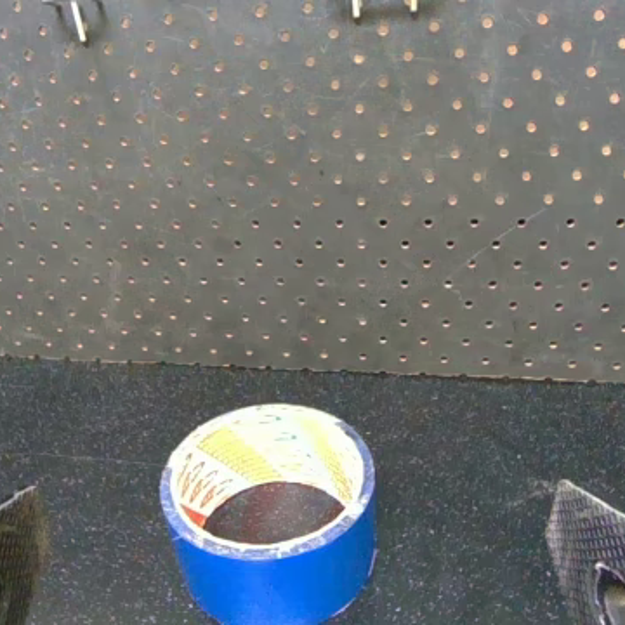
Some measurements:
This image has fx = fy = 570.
Direction check: does moving the pegboard at (x=502, y=188) to the blue tape roll mean going left or right in the image?
left
To get to the pegboard at (x=502, y=188), what vertical direction in the photo does the blue tape roll need to move in?
up
which direction in depth does the pegboard at (x=502, y=188) travel to get to the blue tape roll: farther from the camera or closer to it?
closer
